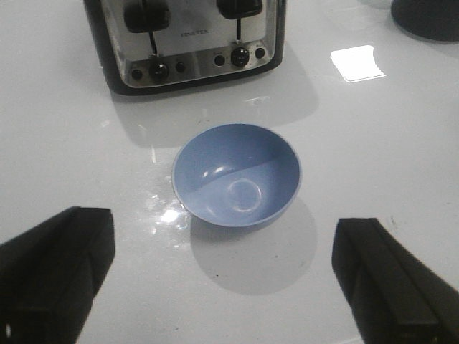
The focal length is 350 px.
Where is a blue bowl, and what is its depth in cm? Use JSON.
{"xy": [237, 173], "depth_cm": 42.7}
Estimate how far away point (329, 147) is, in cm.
45.2
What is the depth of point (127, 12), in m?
0.42
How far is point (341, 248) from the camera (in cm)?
10.4
